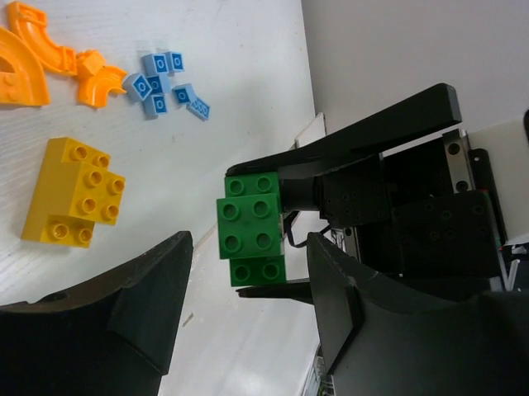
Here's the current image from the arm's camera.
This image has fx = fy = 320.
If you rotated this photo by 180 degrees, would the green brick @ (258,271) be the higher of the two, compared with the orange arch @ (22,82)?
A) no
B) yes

B

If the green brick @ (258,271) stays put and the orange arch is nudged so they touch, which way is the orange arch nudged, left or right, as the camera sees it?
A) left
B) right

B

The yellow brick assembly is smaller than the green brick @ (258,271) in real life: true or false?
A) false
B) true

A

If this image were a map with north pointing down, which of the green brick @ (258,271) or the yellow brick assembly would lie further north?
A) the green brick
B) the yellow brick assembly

A

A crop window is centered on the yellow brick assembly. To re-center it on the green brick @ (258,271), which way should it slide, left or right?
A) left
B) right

B

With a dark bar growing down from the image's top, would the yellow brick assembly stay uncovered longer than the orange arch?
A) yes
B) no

A

